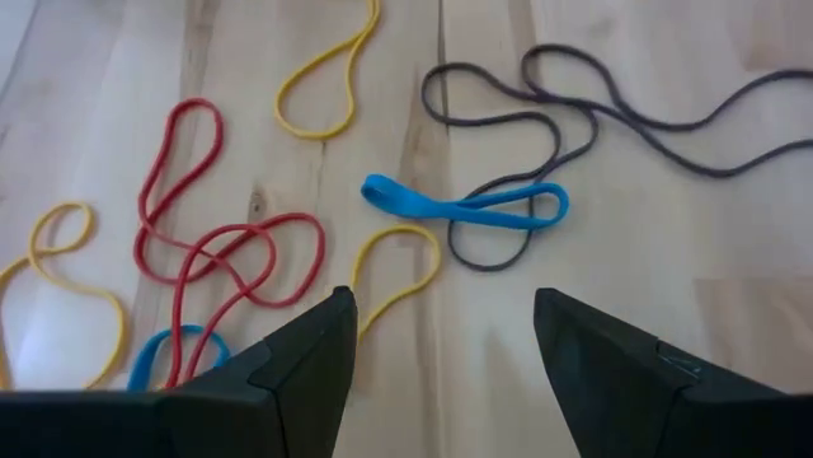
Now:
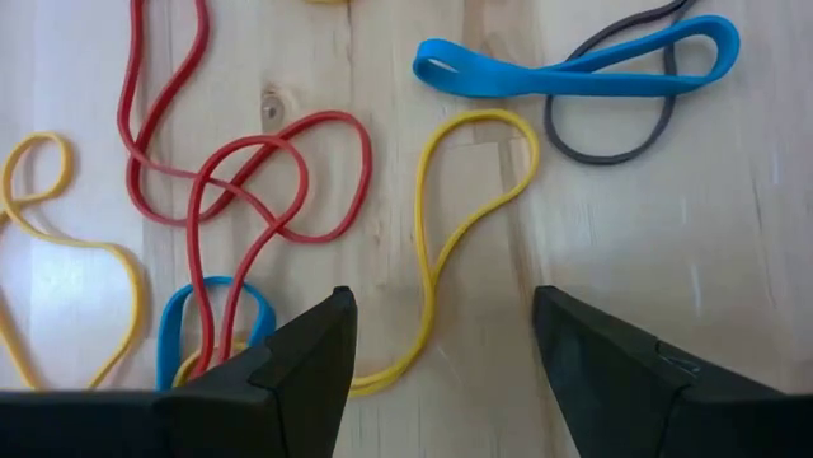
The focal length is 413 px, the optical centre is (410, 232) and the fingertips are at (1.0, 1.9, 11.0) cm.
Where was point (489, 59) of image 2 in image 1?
[412, 191]
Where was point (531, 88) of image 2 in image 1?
[439, 214]
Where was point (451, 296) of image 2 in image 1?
[368, 356]
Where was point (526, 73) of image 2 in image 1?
[436, 204]
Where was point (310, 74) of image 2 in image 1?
[290, 185]
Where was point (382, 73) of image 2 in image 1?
[340, 191]
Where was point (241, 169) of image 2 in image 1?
[226, 247]
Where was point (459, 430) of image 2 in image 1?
out of view
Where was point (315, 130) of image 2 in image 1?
[286, 225]
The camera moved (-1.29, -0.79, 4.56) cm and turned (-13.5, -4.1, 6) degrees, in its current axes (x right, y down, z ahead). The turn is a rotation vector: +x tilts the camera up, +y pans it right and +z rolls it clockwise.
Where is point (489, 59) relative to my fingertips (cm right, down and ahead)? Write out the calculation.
Same point in image 1: (412, 191)
Lens distortion: small
Corrected for the turn = (412, 191) rotated by (13.5, 4.1, -6) degrees = (433, 87)
Parallax in x = 433 - 489 = -56 px
Pixels from centre = 433 - 410 = 23 px
Depth = (focal length · move right - pixels from centre · move ahead) / parallax = (413 · (-1.29) - 23 · 4.56) / (-56) = (-532.77 - 104.88) / (-56) = -637.65 / (-56) = 11.4 cm
Right of the camera = (x - centre x) · depth / focal length = (489 - 410) · 11.4 / 413 = 2.2 cm
Down from the camera = (y - centre y) · depth / focal length = (59 - 232) · 11.4 / 413 = -4.8 cm
Offset = (right, down, depth) - fingertips = (2.2, -4.8, 11.4) - (1.0, 1.9, 11.0) = (1.2, -6.7, 0.4) cm
Would closing now pinch that exact spot? no
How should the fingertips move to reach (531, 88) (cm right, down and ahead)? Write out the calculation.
Same point in image 1: (439, 214)
Lens distortion: small
Corrected for the turn = (439, 214) rotated by (13.5, 4.1, -6) degrees = (463, 108)
Parallax in x = 463 - 531 = -68 px
Pixels from centre = 463 - 410 = 53 px
Depth = (focal length · move right - pixels from centre · move ahead) / parallax = (413 · (-1.29) - 53 · 4.56) / (-68) = (-532.77 - 241.68) / (-68) = -774.45 / (-68) = 11.4 cm
Right of the camera = (x - centre x) · depth / focal length = (531 - 410) · 11.4 / 413 = 3.3 cm
Down from the camera = (y - centre y) · depth / focal length = (88 - 232) · 11.4 / 413 = -4.0 cm
Offset = (right, down, depth) - fingertips = (3.3, -4.0, 11.4) - (1.0, 1.9, 11.0) = (2.3, -5.9, 0.4) cm
Would closing now pinch that exact spot? no
